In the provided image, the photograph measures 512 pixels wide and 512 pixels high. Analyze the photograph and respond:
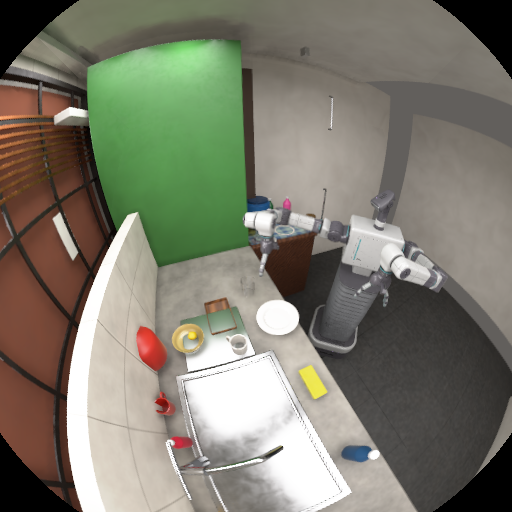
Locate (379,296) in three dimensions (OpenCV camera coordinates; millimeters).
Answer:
(1684, 552, 2136)

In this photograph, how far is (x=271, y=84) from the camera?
131.2 centimetres

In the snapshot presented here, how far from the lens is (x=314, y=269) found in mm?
2638

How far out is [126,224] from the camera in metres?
0.918

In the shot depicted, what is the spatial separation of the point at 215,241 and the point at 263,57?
1.910 meters

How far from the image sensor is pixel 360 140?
6.527 ft

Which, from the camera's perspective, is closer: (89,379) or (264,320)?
(89,379)

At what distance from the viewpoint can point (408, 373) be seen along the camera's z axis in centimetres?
123.0

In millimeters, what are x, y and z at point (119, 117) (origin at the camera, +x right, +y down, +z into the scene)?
(-817, -829, 689)

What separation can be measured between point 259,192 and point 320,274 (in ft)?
4.642

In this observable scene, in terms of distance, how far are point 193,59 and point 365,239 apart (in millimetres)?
1506

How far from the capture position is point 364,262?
3.388 feet

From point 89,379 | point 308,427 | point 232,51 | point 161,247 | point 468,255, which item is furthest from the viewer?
point 468,255

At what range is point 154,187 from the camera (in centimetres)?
104.5

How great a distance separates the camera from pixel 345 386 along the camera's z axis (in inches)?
51.29

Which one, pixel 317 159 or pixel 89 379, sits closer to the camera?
pixel 89 379

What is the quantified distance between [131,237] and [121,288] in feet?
1.192

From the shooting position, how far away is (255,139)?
163.7 cm

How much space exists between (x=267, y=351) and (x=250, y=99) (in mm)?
1794

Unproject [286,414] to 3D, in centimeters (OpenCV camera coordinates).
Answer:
(12.4, 64.3, 56.3)

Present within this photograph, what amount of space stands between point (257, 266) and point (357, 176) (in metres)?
2.192

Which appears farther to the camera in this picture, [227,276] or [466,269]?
[466,269]

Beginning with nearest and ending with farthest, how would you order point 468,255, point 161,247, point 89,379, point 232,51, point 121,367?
point 89,379 < point 121,367 < point 232,51 < point 161,247 < point 468,255
